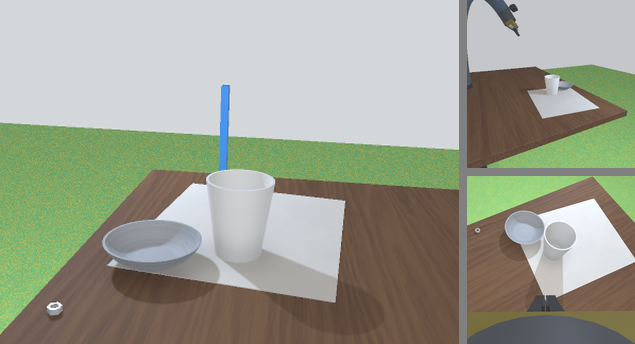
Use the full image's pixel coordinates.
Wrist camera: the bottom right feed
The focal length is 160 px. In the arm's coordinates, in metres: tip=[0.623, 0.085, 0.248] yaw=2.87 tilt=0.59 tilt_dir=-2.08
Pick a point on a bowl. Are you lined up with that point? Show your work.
Bowl: pixel (524, 227)
Where the gripper would land: (526, 320)
Error right in the picture ≈ -0.014 m
Error up in the picture ≈ 0.276 m
Picture right, in the arm's axes = (cos(yaw), sin(yaw)) = (cos(2.87), sin(2.87)) = (-0.963, 0.268)
Picture up, in the arm's axes = (-sin(yaw), cos(yaw)) = (-0.268, -0.963)
Move = error right * picture right + error up * picture up = -0.014 * (-0.963, 0.268) + 0.276 * (-0.268, -0.963) = (-0.060, -0.270) m
New position = tip + move = (0.623, 0.085) + (-0.060, -0.270) = (0.563, -0.185) m
Length of the move = sqrt((-0.060)^2 + (-0.270)^2) = 0.277 m
Lined up (within 0.02 m)? 0.277 >= 0.02, so no
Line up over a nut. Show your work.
Nut: pixel (478, 231)
Where the gripper would land: (526, 320)
Error right in the picture ≈ -0.153 m
Error up in the picture ≈ 0.250 m
Picture right, in the arm's axes = (cos(yaw), sin(yaw)) = (cos(2.87), sin(2.87)) = (-0.963, 0.268)
Picture up, in the arm's axes = (-sin(yaw), cos(yaw)) = (-0.268, -0.963)
Move = error right * picture right + error up * picture up = -0.153 * (-0.963, 0.268) + 0.250 * (-0.268, -0.963) = (0.080, -0.282) m
New position = tip + move = (0.623, 0.085) + (0.080, -0.282) = (0.703, -0.197) m
Length of the move = sqrt(0.080^2 + (-0.282)^2) = 0.293 m
Lined up before the move (within 0.02 m)? 0.293 >= 0.02, so no
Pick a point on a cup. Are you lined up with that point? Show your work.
Cup: pixel (558, 239)
Where the gripper would land: (526, 320)
Error right in the picture ≈ 0.088 m
Error up in the picture ≈ 0.226 m
Picture right, in the arm's axes = (cos(yaw), sin(yaw)) = (cos(2.87), sin(2.87)) = (-0.963, 0.268)
Picture up, in the arm's axes = (-sin(yaw), cos(yaw)) = (-0.268, -0.963)
Move = error right * picture right + error up * picture up = 0.088 * (-0.963, 0.268) + 0.226 * (-0.268, -0.963) = (-0.145, -0.194) m
New position = tip + move = (0.623, 0.085) + (-0.145, -0.194) = (0.478, -0.109) m
Length of the move = sqrt((-0.145)^2 + (-0.194)^2) = 0.242 m
Lined up (within 0.02 m)? 0.242 >= 0.02, so no
